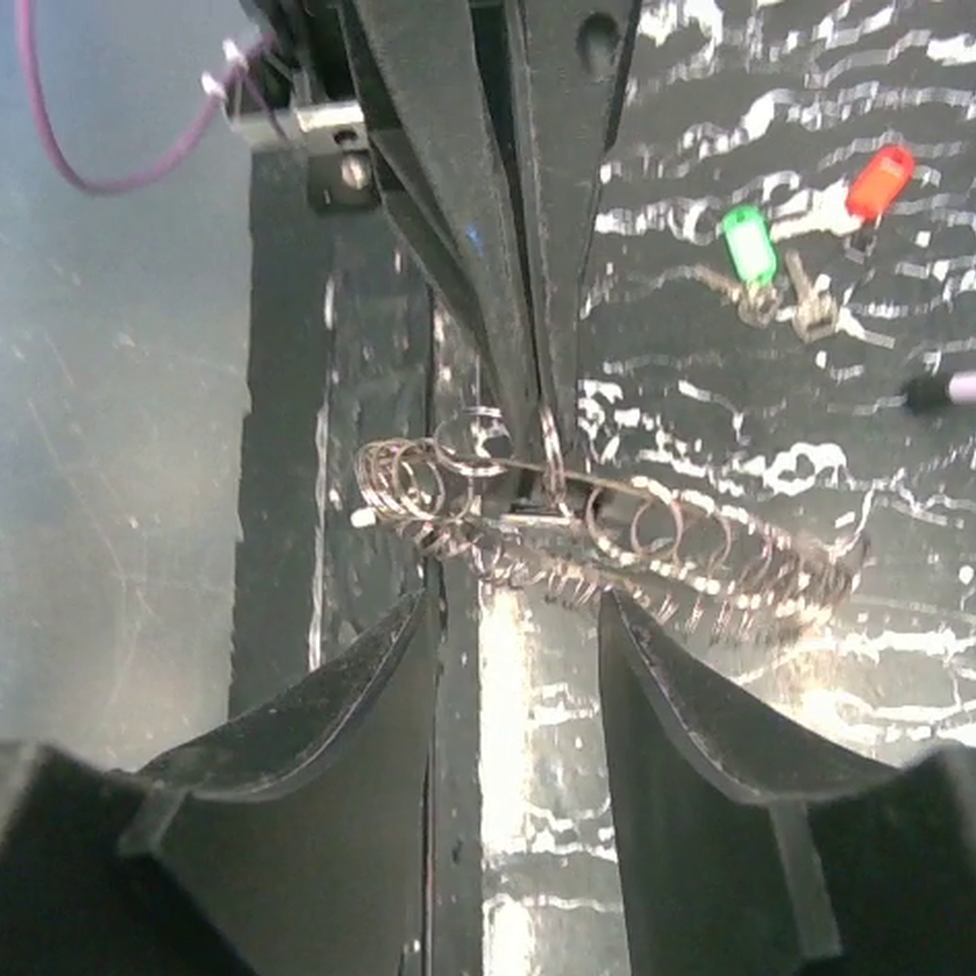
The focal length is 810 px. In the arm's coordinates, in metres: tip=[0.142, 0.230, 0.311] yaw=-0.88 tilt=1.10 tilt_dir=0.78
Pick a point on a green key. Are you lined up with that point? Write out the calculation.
Green key: pixel (745, 236)
Going straight down, the gripper lands at: (614, 665)
Offset right in the picture ≈ 0.082 m
Offset up in the picture ≈ 0.244 m
Picture right, in the arm's axes = (cos(yaw), sin(yaw)) = (cos(-0.88), sin(-0.88)) = (0.637, -0.771)
Picture up, in the arm's axes = (-sin(yaw), cos(yaw)) = (0.771, 0.637)
Move = offset right · picture right + offset up · picture up = 0.082 · (0.637, -0.771) + 0.244 · (0.771, 0.637) = (0.240, 0.092) m
Goal = tip + move = (0.142, 0.230) + (0.240, 0.092) = (0.382, 0.322) m
Distance to move = √(0.240² + 0.092²) = 0.257 m
Lined up (within 0.02 m)? 0.257 ≥ 0.02, so no
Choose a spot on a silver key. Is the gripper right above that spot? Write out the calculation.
Silver key: pixel (816, 318)
Going straight down, the gripper lands at: (614, 665)
Offset right in the picture ≈ 0.118 m
Offset up in the picture ≈ 0.189 m
Picture right, in the arm's axes = (cos(yaw), sin(yaw)) = (cos(-0.88), sin(-0.88)) = (0.637, -0.771)
Picture up, in the arm's axes = (-sin(yaw), cos(yaw)) = (0.771, 0.637)
Move = offset right · picture right + offset up · picture up = 0.118 · (0.637, -0.771) + 0.189 · (0.771, 0.637) = (0.221, 0.029) m
Goal = tip + move = (0.142, 0.230) + (0.221, 0.029) = (0.363, 0.259) m
Distance to move = √(0.221² + 0.029²) = 0.223 m
Lined up (within 0.02 m)? 0.223 ≥ 0.02, so no
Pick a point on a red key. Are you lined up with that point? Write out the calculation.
Red key: pixel (888, 174)
Going straight down, the gripper lands at: (614, 665)
Offset right in the picture ≈ 0.163 m
Offset up in the picture ≈ 0.274 m
Picture right, in the arm's axes = (cos(yaw), sin(yaw)) = (cos(-0.88), sin(-0.88)) = (0.637, -0.771)
Picture up, in the arm's axes = (-sin(yaw), cos(yaw)) = (0.771, 0.637)
Move = offset right · picture right + offset up · picture up = 0.163 · (0.637, -0.771) + 0.274 · (0.771, 0.637) = (0.315, 0.049) m
Goal = tip + move = (0.142, 0.230) + (0.315, 0.049) = (0.457, 0.279) m
Distance to move = √(0.315² + 0.049²) = 0.319 m
Lined up (within 0.02 m)? 0.319 ≥ 0.02, so no
